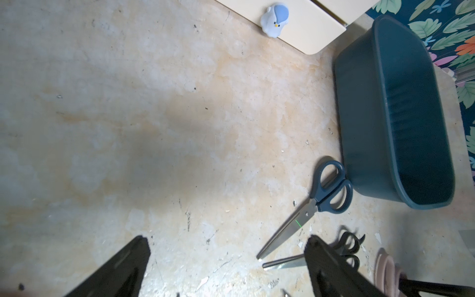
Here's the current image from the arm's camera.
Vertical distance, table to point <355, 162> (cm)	2.2
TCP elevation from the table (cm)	7.1
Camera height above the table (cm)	16.6
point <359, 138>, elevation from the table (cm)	3.1
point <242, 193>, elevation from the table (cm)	0.0
